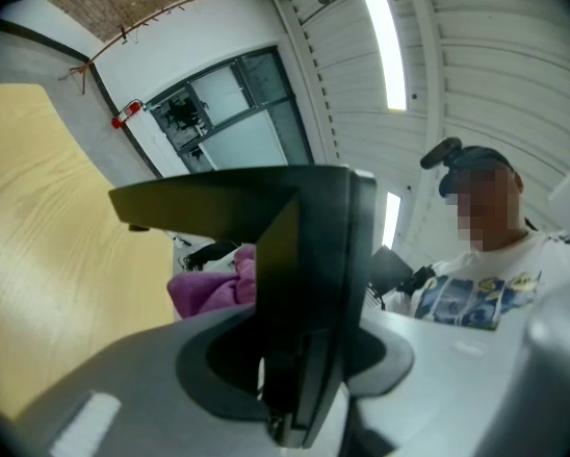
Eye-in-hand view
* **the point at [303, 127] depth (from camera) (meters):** 2.6
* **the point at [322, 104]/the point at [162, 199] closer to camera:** point at [162, 199]
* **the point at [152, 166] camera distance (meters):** 1.7
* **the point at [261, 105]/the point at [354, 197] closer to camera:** point at [354, 197]
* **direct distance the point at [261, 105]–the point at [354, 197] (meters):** 2.8
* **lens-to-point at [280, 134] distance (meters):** 2.5
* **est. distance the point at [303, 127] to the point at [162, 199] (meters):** 3.1
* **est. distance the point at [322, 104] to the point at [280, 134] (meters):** 0.9
